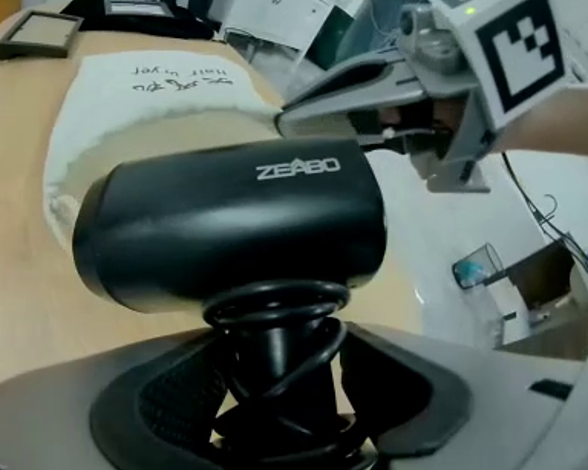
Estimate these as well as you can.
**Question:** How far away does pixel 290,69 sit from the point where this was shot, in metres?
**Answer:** 1.688 metres

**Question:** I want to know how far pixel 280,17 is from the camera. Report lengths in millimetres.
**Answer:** 1335 millimetres

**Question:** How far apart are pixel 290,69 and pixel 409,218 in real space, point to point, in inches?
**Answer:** 60.5 inches

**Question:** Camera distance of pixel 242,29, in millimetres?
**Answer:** 1269 millimetres

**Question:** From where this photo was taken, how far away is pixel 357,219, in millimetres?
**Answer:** 85 millimetres

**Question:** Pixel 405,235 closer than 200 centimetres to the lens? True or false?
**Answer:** True

